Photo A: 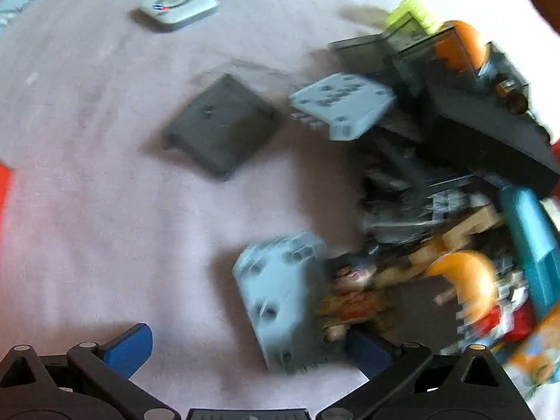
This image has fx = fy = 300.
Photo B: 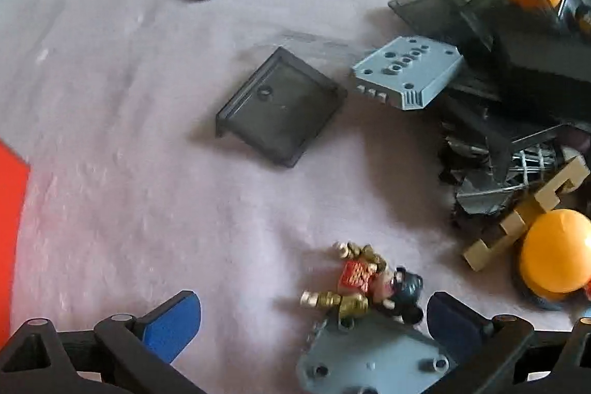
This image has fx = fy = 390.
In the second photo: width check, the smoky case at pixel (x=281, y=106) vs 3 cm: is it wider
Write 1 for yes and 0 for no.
1
